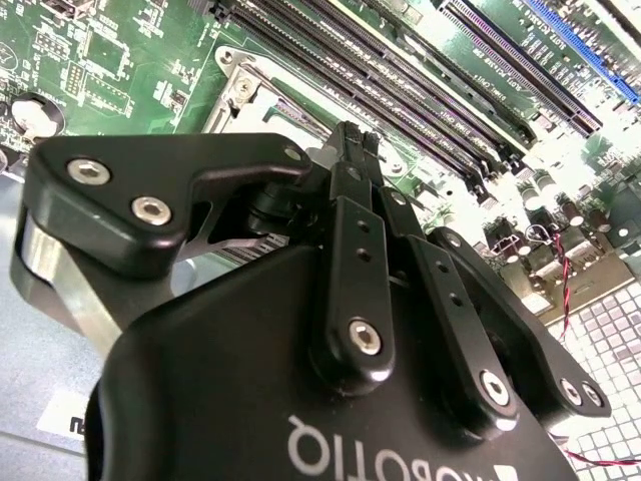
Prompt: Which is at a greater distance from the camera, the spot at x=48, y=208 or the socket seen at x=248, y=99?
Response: The socket seen at x=248, y=99, I'd say.

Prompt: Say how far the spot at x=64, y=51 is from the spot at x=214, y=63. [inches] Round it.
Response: It comes to 3 in.

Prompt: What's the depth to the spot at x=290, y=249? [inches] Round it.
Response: The camera is 4 in from the spot at x=290, y=249.

